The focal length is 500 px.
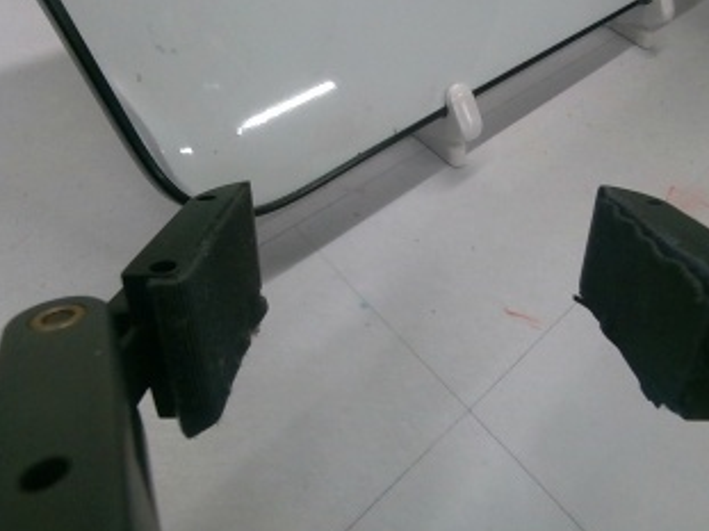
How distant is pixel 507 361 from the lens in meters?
0.17

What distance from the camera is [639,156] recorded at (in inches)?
9.12

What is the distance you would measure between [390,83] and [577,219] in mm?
98

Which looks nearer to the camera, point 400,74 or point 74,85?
point 400,74

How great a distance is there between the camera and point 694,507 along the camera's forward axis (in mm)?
144

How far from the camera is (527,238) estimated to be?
19.7 cm

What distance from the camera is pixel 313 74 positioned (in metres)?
0.16

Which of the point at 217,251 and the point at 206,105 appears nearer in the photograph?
the point at 217,251

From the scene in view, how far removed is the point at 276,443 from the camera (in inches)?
5.81

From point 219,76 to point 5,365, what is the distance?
0.10 meters

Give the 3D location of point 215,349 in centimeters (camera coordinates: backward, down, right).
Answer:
(-8.5, 1.4, -2.3)

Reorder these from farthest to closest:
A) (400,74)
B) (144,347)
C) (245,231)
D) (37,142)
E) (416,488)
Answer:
(37,142)
(400,74)
(416,488)
(245,231)
(144,347)

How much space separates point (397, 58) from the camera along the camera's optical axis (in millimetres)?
178

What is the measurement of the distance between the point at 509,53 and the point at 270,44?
0.364 feet

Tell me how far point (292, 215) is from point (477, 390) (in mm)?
95

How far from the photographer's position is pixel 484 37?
0.20 metres

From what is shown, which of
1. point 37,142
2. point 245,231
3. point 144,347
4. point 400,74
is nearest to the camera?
point 144,347

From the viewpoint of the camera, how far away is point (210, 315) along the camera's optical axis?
84 millimetres

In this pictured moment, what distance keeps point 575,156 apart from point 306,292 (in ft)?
0.48

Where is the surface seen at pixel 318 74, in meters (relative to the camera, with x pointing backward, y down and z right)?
(-0.162, -0.062, -0.012)

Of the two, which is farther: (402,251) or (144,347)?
(402,251)

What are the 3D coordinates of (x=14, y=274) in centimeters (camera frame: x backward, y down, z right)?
(-17.3, 0.3, -11.3)
